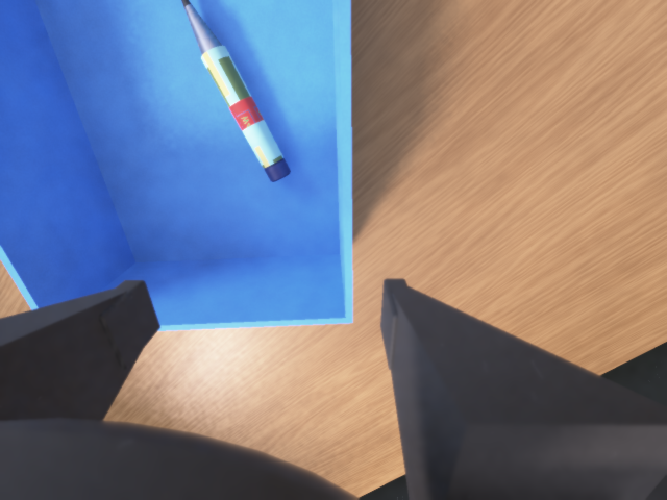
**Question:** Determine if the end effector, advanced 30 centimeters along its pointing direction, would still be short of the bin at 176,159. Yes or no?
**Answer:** No.

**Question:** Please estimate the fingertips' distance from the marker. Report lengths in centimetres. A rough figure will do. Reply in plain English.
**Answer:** approx 12 centimeters

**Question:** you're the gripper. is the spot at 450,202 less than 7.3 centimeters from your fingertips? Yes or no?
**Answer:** No.

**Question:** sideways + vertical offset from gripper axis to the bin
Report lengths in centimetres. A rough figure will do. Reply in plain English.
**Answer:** Shift 8 centimeters to the left and 3 centimeters up.

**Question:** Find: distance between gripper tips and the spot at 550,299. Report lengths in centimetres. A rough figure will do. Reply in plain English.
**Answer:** roughly 25 centimeters

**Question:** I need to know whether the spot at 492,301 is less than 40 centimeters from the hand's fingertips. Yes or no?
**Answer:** Yes.

